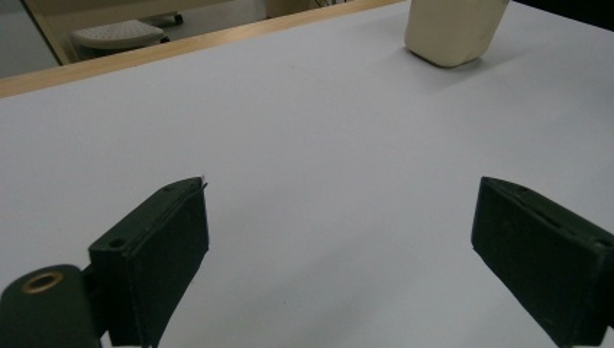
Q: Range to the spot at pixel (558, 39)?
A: Approx. 425 millimetres
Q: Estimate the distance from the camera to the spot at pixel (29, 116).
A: Approx. 291 millimetres
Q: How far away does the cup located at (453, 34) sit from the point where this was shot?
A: Approx. 332 millimetres
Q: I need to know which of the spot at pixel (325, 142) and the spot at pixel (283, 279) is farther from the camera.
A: The spot at pixel (325, 142)
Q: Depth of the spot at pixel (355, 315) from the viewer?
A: Approx. 171 millimetres
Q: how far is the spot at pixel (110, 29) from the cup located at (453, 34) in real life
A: Approx. 1825 millimetres
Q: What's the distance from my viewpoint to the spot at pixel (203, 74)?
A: Approx. 349 millimetres
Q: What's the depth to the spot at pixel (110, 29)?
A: Approx. 1603 millimetres
